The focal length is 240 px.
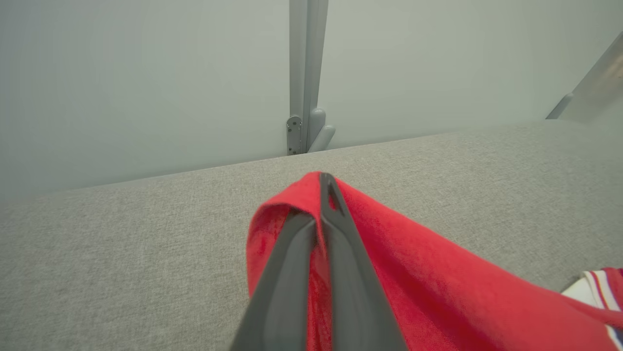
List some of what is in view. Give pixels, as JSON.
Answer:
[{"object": "grey metal post", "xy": [304, 73]}]

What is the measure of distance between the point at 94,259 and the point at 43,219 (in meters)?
0.073

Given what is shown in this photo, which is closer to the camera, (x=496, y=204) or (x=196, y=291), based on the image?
(x=196, y=291)

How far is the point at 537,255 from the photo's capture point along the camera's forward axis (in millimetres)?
190

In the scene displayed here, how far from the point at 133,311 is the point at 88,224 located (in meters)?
0.090

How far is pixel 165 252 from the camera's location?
169mm

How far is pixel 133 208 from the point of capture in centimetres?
19.5

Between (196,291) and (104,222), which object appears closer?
(196,291)

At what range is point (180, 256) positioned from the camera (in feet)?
0.548

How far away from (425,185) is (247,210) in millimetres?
167

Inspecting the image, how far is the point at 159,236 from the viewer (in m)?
0.177

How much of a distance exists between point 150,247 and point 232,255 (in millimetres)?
61

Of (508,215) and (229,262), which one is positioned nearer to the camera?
(229,262)

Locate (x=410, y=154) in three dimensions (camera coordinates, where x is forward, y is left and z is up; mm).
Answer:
(263, -112, 16)

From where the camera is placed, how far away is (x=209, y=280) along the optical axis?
0.156 m

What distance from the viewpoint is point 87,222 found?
18.4 cm

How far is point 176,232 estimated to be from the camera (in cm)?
18.0

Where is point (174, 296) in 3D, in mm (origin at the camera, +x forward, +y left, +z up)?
(149, 85, -80)
